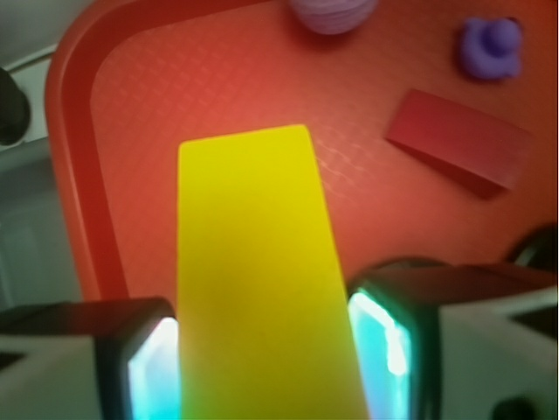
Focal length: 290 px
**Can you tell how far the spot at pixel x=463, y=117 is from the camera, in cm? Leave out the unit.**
12.5

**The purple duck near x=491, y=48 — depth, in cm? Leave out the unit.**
12.0

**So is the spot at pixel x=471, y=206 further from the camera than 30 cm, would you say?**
no

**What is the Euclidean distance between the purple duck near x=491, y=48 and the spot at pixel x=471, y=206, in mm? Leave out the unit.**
74

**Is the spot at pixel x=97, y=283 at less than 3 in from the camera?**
no

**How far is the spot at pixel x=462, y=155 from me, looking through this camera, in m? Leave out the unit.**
0.124

